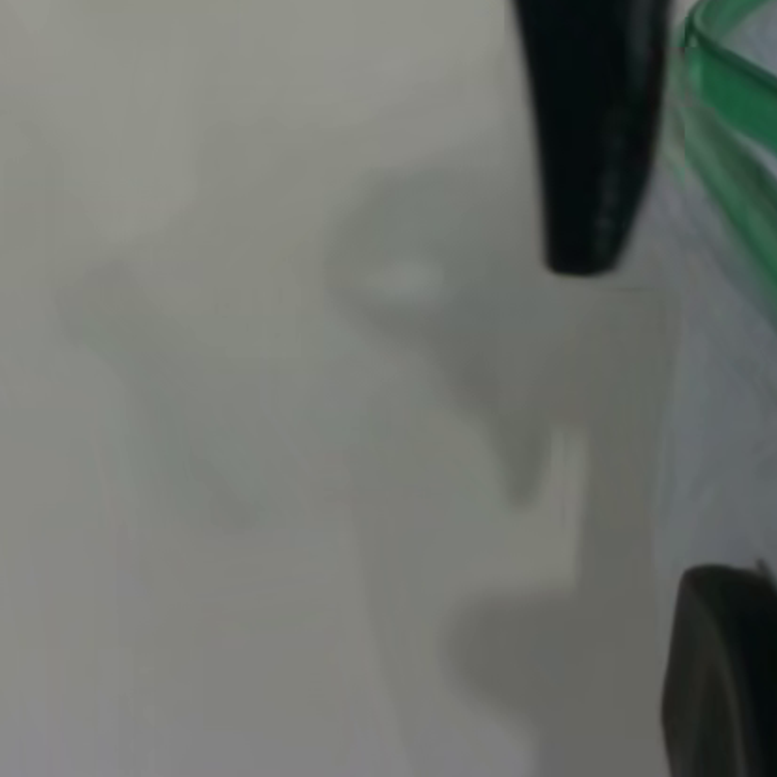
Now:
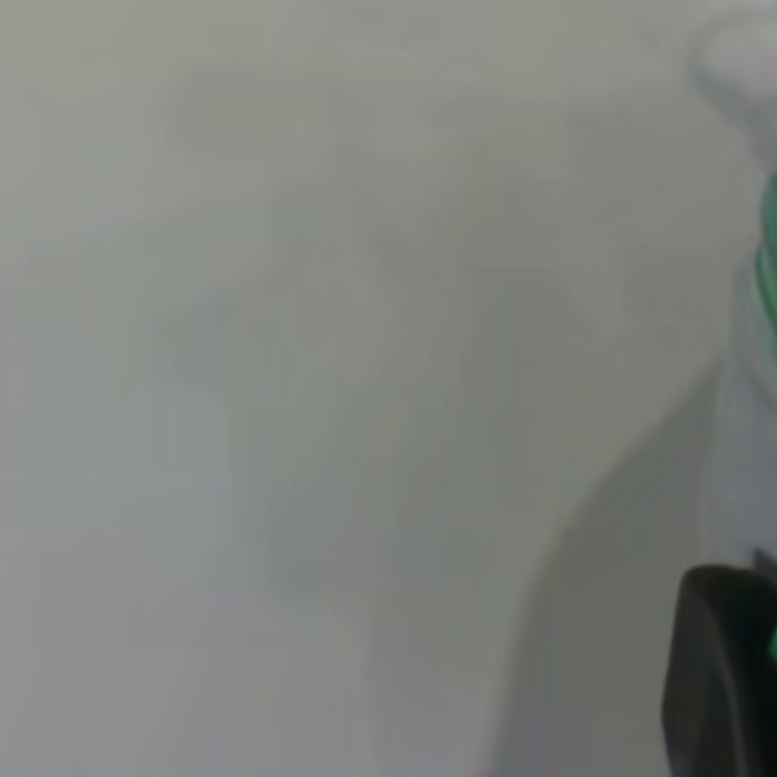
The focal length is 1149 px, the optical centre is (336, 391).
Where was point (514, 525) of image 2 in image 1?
[458, 731]
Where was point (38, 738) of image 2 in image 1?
out of view
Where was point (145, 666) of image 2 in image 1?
out of view
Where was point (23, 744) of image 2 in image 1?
out of view
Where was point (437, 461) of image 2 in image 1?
[344, 666]
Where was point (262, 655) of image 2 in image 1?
out of view
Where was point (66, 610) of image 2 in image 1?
out of view
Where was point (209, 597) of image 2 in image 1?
out of view
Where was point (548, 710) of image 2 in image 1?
out of view
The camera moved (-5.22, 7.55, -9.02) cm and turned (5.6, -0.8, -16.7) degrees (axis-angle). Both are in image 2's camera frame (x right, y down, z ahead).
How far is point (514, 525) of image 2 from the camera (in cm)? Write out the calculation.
In image 1: (458, 731)
Lens distortion: small
Without the rotation = (458, 731) rotated by (-5.6, 0.8, 16.7) degrees = (355, 880)
Parallax in y = 880 - 525 = 355 px
Pixels from centre = 880 - 391 = 489 px
Depth = (focal length * move down - pixels from centre * move ahead) / parallax = (1149 * 7.55 - 489 * (-9.02)) / 355 = (8674.95 - (-4410.78)) / 355 = 13085.73 / 355 = 36.9 cm
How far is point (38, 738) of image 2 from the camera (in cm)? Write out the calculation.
In image 1: out of view, so can't triangulate
Depth ≈ 37.1 cm
